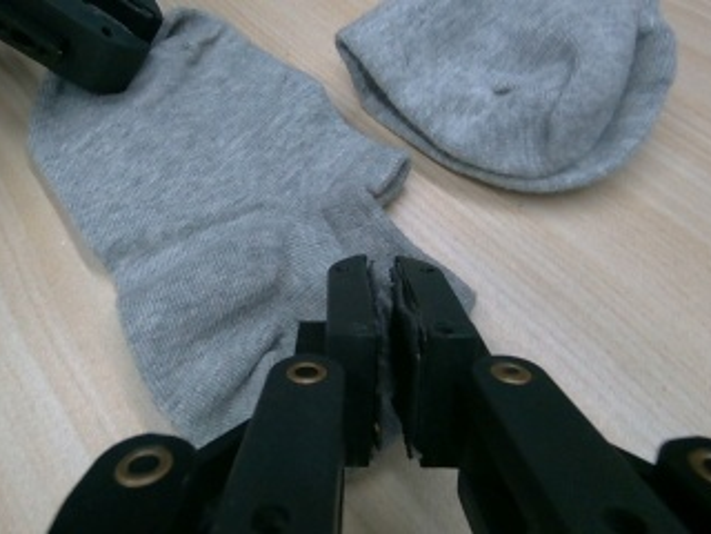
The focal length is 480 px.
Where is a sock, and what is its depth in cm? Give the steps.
Position in the image: (518, 85)
Edges: (361, 96), (665, 96)
Apparent size = 665 - 361 = 304 px
Real size ≈ 8.1 cm
Depth = focal length · real size / apparent size = 480 · 8.1 / 304 = 12.8 cm
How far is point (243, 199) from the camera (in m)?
0.116
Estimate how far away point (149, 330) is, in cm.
9.4
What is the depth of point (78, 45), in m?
0.133
